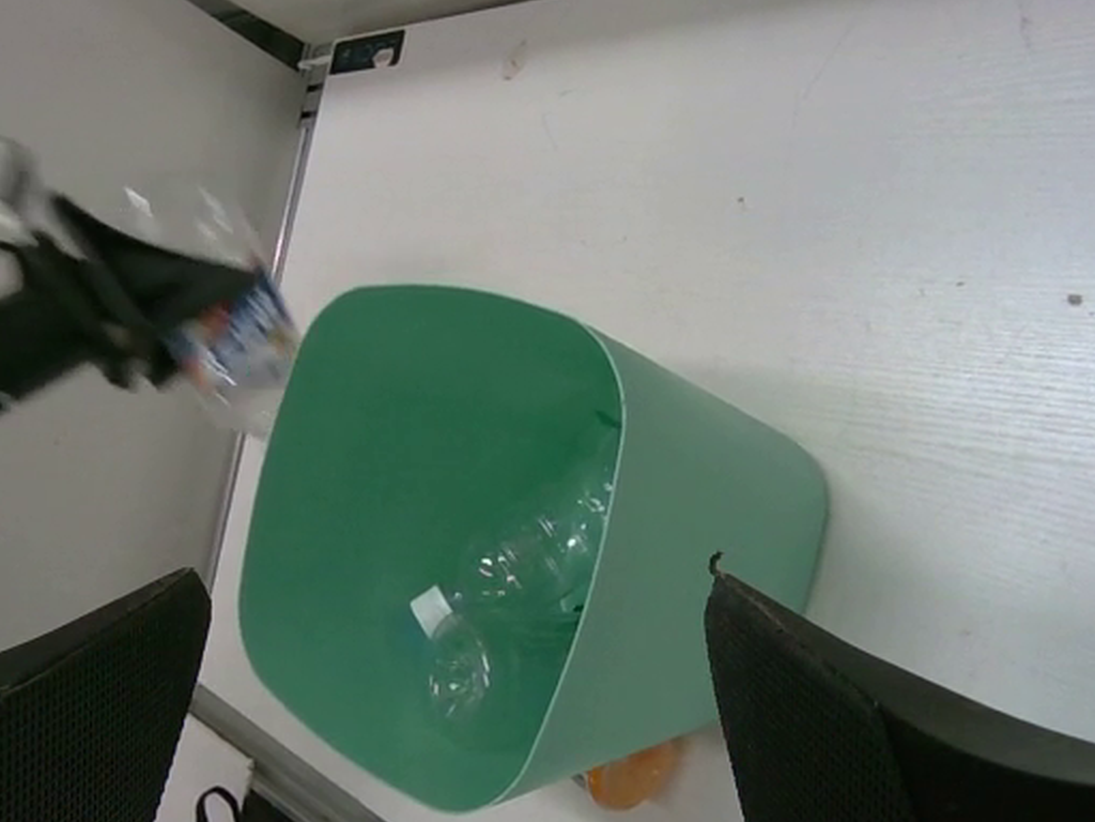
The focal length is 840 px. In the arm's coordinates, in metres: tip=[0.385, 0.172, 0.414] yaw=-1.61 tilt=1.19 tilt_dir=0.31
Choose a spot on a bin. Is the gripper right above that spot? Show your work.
Bin: at (439, 403)
Going straight down, the gripper lands at: (956, 624)
Error right in the image ≈ -0.215 m
Error up in the image ≈ 0.120 m
Image right, in the arm's axes = (cos(yaw), sin(yaw)) = (cos(-1.61), sin(-1.61)) = (-0.039, -0.999)
Image up, in the arm's axes = (-sin(yaw), cos(yaw)) = (0.999, -0.039)
Move = error right × image right + error up × image up = -0.215 × (-0.039, -0.999) + 0.120 × (0.999, -0.039) = (0.128, 0.210) m
Goal = tip + move = (0.385, 0.172) + (0.128, 0.210) = (0.513, 0.382) m
Distance to move = √(0.128² + 0.210²) = 0.246 m
Lined up (within 0.02 m)? 0.246 ≥ 0.02, so no
